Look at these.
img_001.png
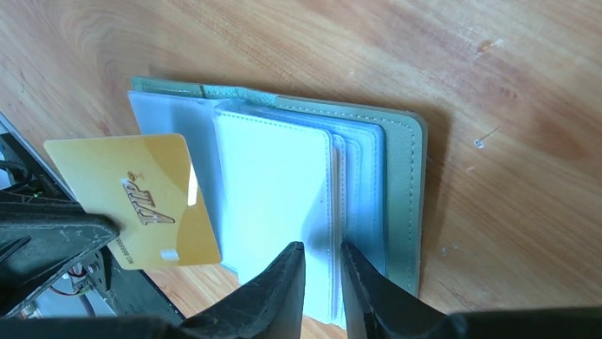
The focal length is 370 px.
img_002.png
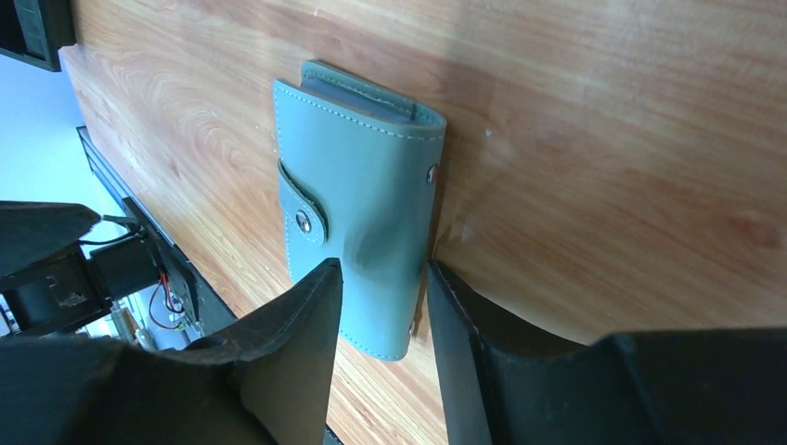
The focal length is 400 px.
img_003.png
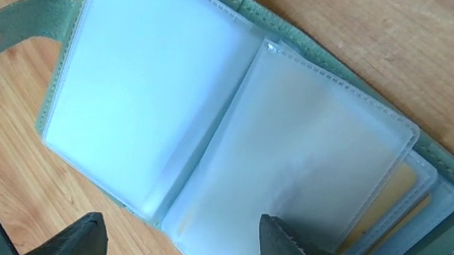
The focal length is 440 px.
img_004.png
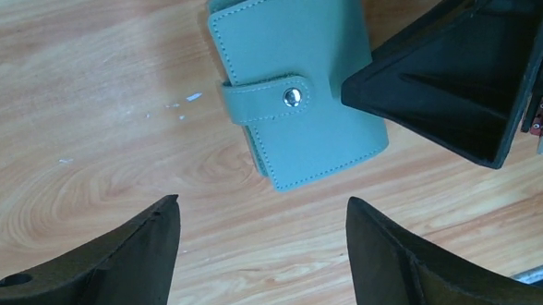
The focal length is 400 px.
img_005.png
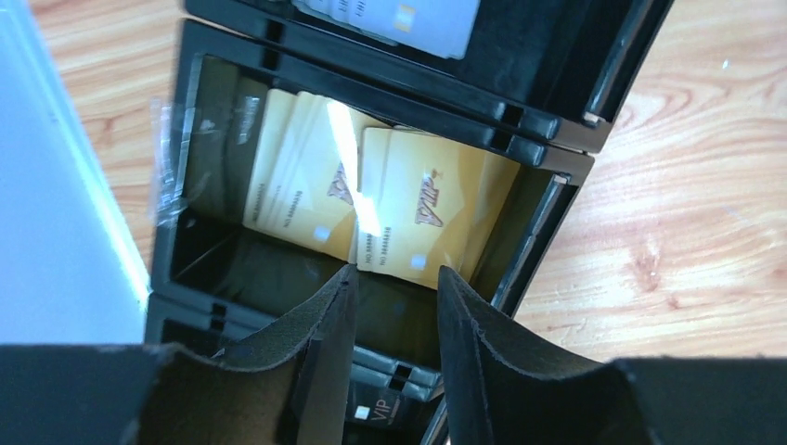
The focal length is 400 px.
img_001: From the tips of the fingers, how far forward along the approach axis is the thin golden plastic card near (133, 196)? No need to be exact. The axial distance from the jaws to the thin golden plastic card near (133, 196) is 3cm.
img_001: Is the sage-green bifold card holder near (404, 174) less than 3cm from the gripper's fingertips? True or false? False
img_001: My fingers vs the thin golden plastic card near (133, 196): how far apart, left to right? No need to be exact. Relative to the jaws, the side-to-side position of the thin golden plastic card near (133, 196) is 8cm to the left.
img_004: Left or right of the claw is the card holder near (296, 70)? The card holder near (296, 70) is positioned to the gripper's right.
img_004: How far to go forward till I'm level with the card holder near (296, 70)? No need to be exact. The forward offset of the card holder near (296, 70) from the gripper's fingertips along the gripper's axis is 8cm.
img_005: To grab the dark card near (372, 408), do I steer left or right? Horizontally, the dark card near (372, 408) is offset from the gripper to the left.
